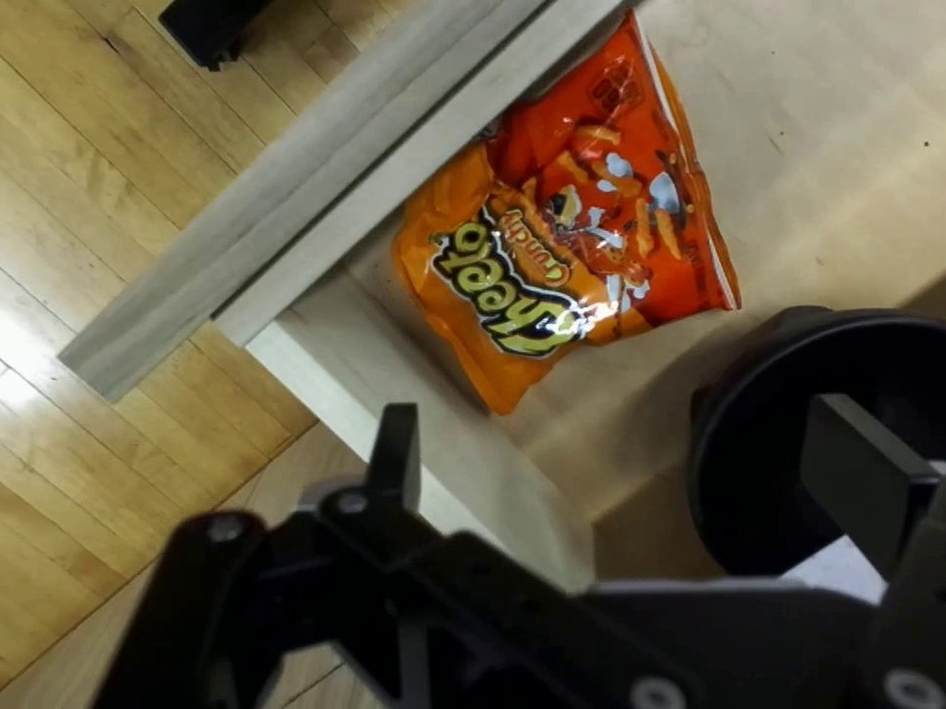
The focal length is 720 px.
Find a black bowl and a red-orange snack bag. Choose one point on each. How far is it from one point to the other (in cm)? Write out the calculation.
Black bowl: pixel (919, 370), depth: about 26.0 cm
Red-orange snack bag: pixel (561, 254), depth: about 25.3 cm
Offset across the image: about 13.6 cm
Depth offset = 26.0 - 25.3 = 0.7 cm
Straight-line distance = sqrt(offset across the image^2 + depth offset^2) = sqrt(13.6^2 + 0.7^2) = 13.6 cm
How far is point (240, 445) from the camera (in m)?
1.10
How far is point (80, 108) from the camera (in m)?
0.97
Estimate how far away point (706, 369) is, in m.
0.31
